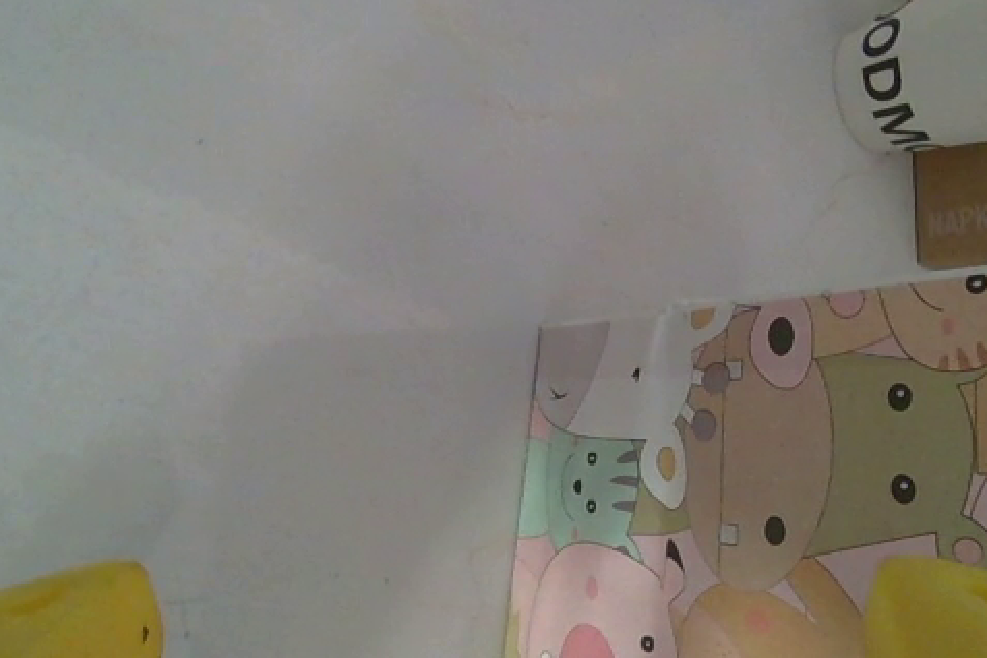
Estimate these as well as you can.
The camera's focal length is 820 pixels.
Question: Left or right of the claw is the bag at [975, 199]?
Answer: right

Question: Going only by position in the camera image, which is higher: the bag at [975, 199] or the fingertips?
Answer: the bag at [975, 199]

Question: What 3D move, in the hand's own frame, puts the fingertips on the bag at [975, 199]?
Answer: right: 8.9 inches, down: 2.1 inches, forward: 11.9 inches

